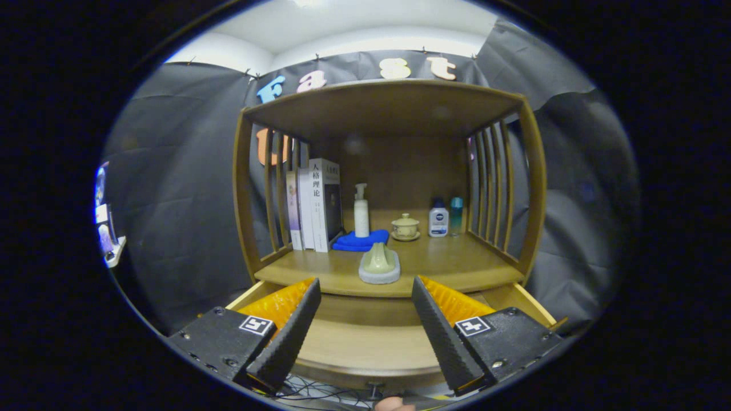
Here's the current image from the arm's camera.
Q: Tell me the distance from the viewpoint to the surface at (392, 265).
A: 0.302 m
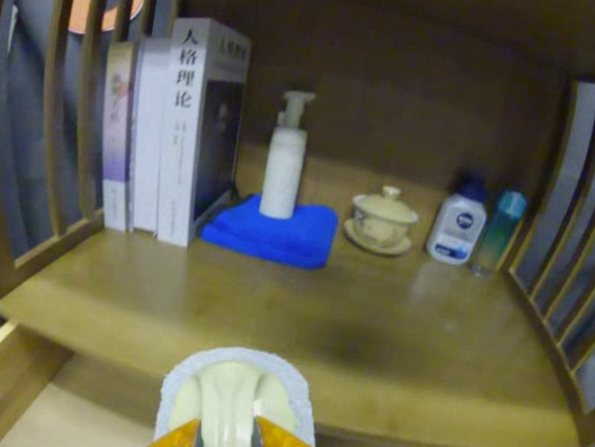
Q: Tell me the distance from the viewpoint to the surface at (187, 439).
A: 0.100 m
